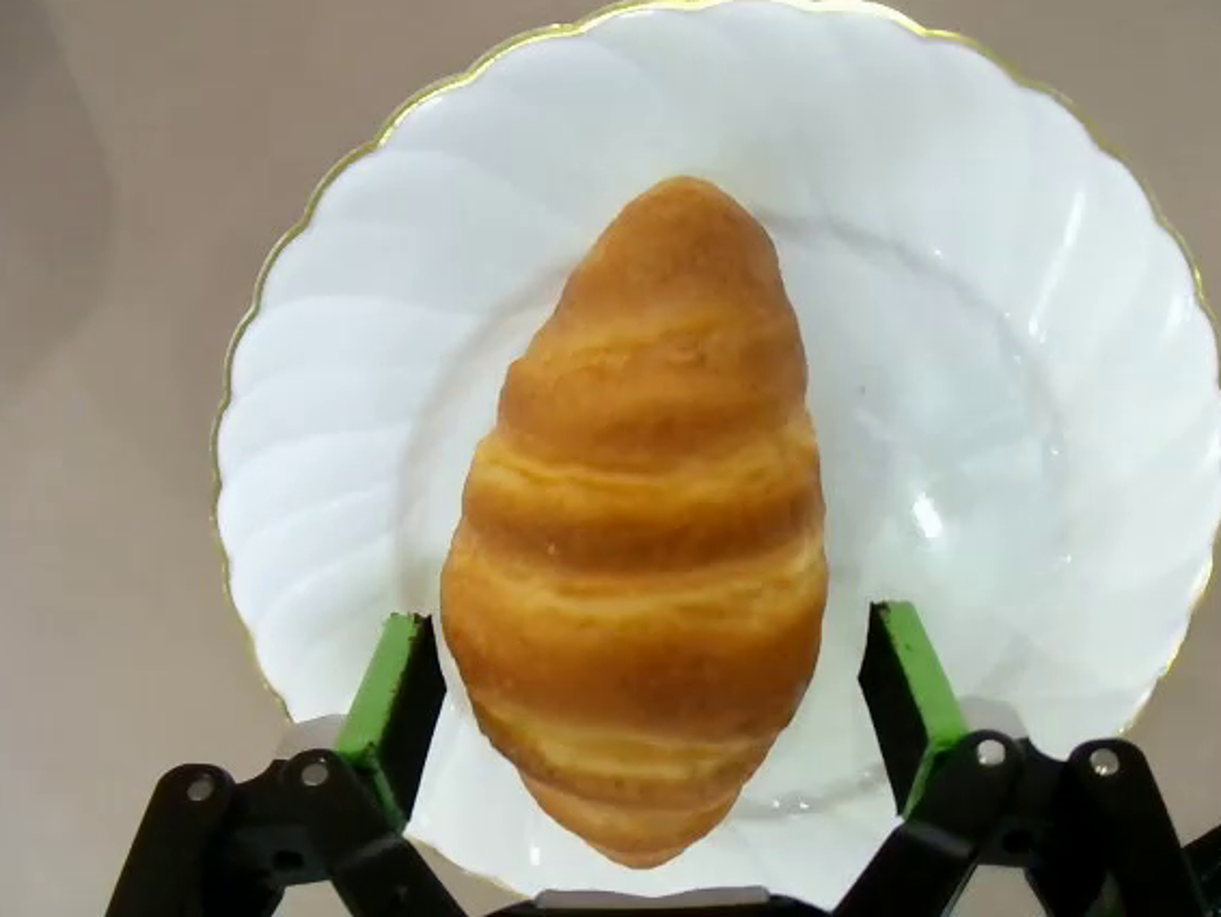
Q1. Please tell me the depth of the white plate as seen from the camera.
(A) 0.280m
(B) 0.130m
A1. B

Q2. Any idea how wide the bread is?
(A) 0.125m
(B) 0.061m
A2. B

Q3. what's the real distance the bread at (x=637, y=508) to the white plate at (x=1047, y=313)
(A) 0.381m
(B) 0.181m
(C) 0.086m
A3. C

